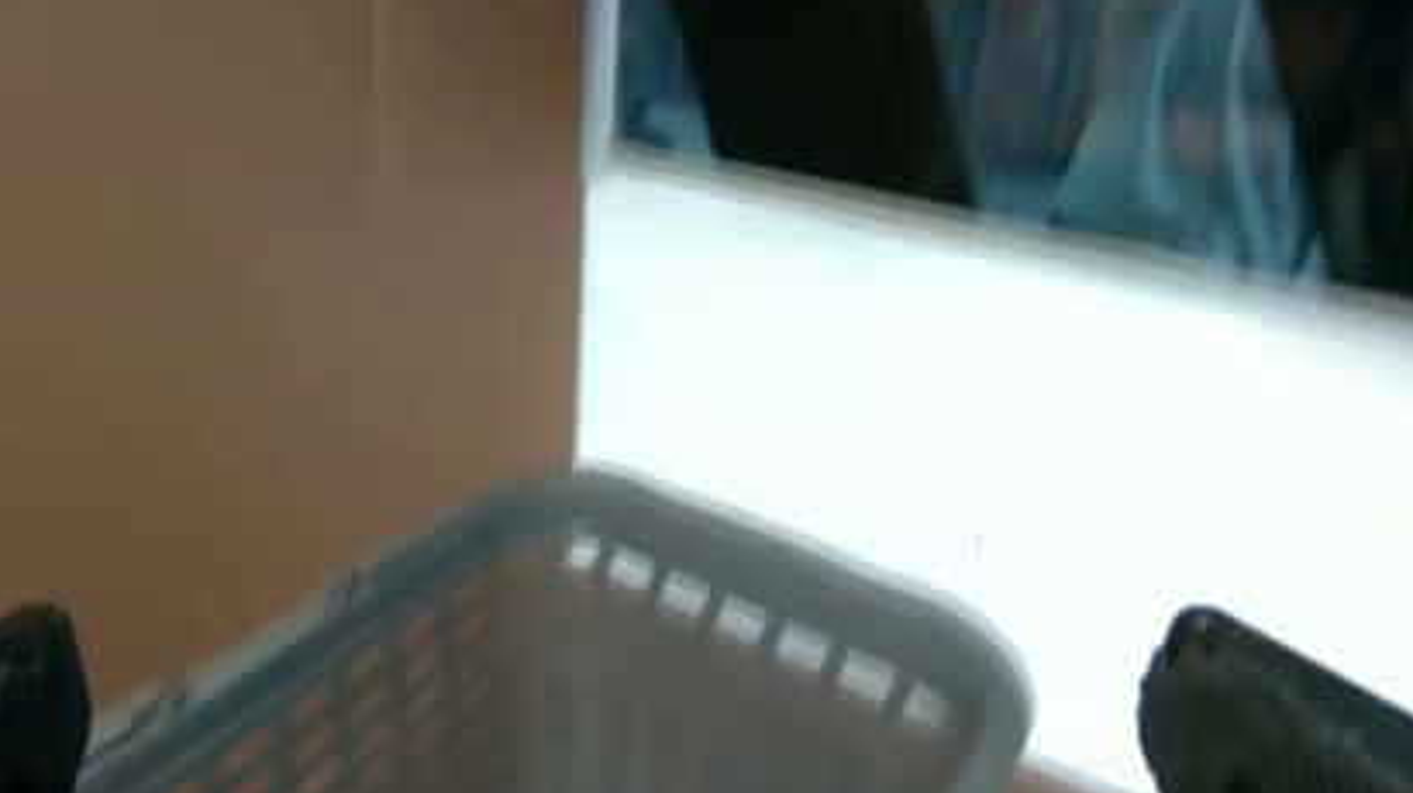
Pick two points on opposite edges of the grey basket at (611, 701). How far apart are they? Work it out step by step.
Physical size ~ 35.0 cm
Opposite edges: (187, 682), (1021, 682)
Size in the image = 1021 - 187 = 834 px
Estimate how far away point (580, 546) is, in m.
0.613
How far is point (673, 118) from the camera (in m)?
0.877
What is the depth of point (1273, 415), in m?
0.651
